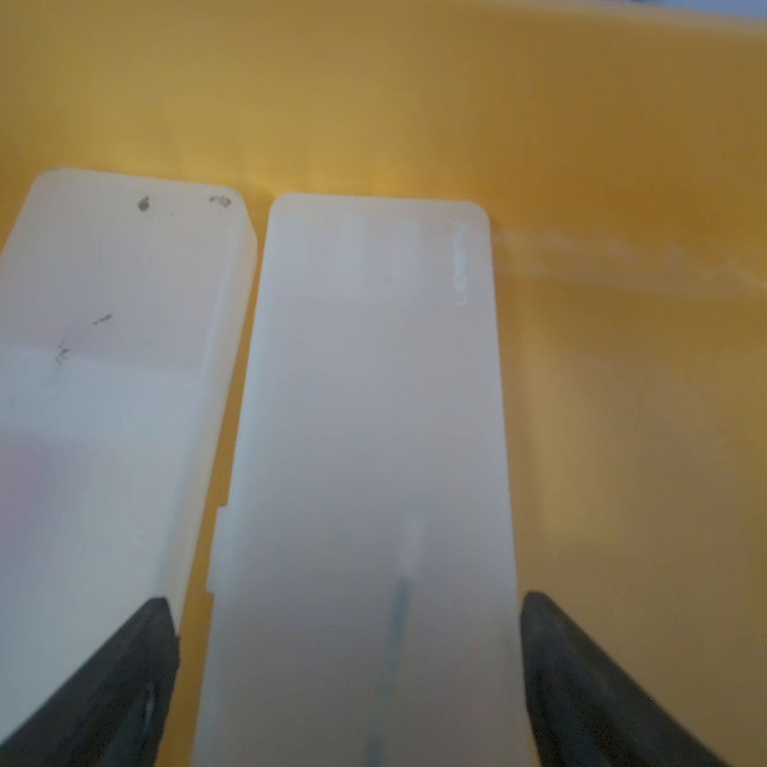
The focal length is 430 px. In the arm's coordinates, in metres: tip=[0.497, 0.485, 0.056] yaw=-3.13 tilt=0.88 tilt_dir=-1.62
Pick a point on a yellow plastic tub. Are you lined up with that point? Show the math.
Yellow plastic tub: at (766, 619)
Spot straight below the gripper: (339, 617)
Gap right in the image ≈ 0.121 m
Gap up in the image ≈ 0.000 m
Image right, in the arm's axes = (cos(yaw), sin(yaw)) = (cos(-3.13), sin(-3.13)) = (-1.000, -0.012)
Image up, in the arm's axes = (-sin(yaw), cos(yaw)) = (0.012, -1.000)
Move = gap right · image right + gap up · image up = 0.121 · (-1.000, -0.012) + 0.000 · (0.012, -1.000) = (-0.121, -0.001) m
Goal = tip + move = (0.497, 0.485) + (-0.121, -0.001) = (0.376, 0.484) m
Distance to move = √((-0.121)² + (-0.001)²) = 0.121 m
Lined up (within 0.02 m)? 0.121 ≥ 0.02, so no
